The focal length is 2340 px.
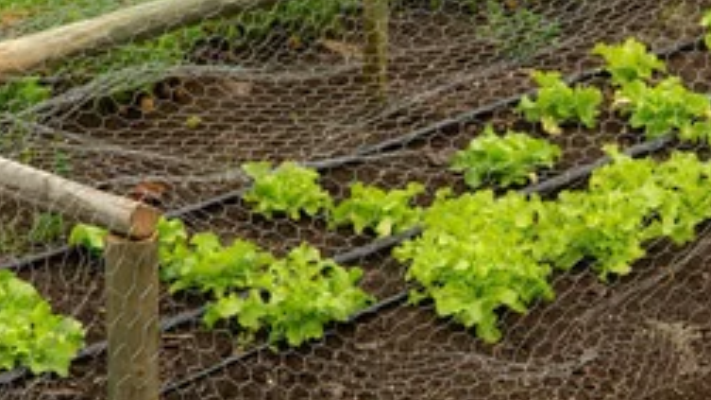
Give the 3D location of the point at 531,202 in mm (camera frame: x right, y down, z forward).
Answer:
(451, 7, 6004)

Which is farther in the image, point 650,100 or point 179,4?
point 650,100

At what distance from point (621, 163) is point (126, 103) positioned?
1482 mm

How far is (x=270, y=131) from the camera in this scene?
6.58 meters

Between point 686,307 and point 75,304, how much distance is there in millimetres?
1524

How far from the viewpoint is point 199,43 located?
6.91 meters

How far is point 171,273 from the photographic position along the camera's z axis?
228 inches

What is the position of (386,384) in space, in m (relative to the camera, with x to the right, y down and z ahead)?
(0.07, 0.43, 5.47)

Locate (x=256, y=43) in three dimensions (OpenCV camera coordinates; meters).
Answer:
(-0.29, -0.46, 6.92)

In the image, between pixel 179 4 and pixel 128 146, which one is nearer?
pixel 179 4

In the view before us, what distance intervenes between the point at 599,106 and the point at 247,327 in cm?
161

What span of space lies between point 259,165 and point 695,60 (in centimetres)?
171

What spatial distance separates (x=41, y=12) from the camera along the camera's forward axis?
20.3 feet

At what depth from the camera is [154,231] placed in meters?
4.42

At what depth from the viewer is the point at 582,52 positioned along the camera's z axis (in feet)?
23.7

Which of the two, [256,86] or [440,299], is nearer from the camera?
[440,299]

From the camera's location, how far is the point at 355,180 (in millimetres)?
6481

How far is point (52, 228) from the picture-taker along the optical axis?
612cm

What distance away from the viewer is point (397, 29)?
709cm

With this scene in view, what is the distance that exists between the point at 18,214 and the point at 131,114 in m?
0.67

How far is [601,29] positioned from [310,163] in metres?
1.32
